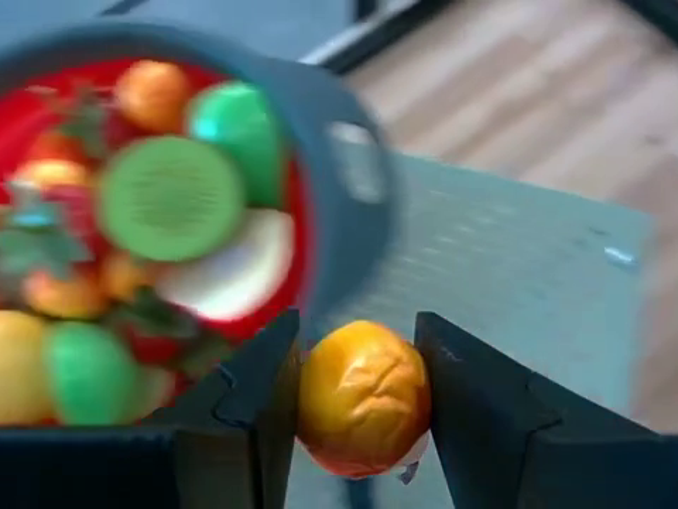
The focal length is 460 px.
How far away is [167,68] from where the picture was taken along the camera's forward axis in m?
0.19

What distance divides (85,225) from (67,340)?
0.04 metres

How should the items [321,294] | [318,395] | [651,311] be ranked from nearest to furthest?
1. [318,395]
2. [321,294]
3. [651,311]

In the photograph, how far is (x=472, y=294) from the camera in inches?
9.01

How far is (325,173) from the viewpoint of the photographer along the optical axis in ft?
0.55

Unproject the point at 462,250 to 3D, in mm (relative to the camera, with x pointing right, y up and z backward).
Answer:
(62, 2, -236)

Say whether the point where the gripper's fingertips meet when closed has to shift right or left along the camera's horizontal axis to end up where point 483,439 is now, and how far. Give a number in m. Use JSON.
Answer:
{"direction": "right", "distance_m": 0.018}

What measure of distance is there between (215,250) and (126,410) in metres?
0.07

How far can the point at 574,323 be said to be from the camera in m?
0.22

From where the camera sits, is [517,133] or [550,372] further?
[517,133]

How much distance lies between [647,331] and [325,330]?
329mm

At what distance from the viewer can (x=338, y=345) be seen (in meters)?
0.09

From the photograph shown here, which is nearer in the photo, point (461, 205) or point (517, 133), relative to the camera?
point (461, 205)

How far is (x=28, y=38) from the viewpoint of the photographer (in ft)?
0.63

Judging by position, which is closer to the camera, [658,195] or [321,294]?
[321,294]

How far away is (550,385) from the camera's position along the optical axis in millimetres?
71

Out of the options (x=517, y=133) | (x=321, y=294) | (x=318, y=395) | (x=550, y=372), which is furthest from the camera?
(x=517, y=133)

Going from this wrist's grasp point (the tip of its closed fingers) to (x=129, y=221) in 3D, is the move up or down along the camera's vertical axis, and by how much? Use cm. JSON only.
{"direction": "up", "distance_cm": 3.2}

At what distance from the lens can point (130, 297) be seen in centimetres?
17.9

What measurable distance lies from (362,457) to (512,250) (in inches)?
6.87

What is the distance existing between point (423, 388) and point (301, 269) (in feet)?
0.28

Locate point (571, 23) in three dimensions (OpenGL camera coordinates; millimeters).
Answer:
(228, 227, -461)

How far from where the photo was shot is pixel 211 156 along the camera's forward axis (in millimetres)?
168

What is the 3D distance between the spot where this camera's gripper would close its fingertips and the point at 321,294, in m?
0.05

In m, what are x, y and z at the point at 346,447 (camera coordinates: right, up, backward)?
(0.001, -0.036, -0.086)

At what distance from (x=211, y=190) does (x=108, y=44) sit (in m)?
0.09

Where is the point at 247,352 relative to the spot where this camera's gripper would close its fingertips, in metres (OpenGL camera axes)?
(-0.020, 0.003, 0.030)
